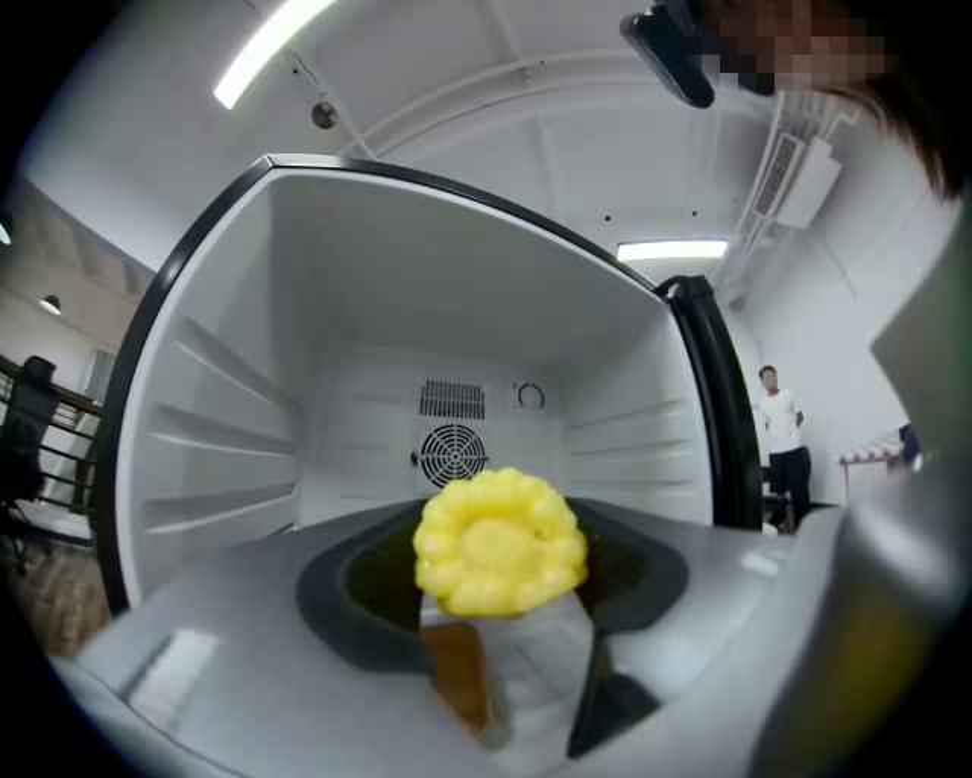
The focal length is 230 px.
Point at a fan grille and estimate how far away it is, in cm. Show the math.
Position in the image: (451, 453)
Edge pixels: (422, 467), (479, 439)
Size in pixels = sqrt((479 - 422)^2 + (467 - 439)^2) = 64 px
Real size ≈ 8.2 cm
Depth = focal length * real size / size in pixels = 230 * 8.2 / 64 = 29.5 cm
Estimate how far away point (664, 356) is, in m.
0.216
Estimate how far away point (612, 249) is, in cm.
245.6
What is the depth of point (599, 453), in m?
0.286
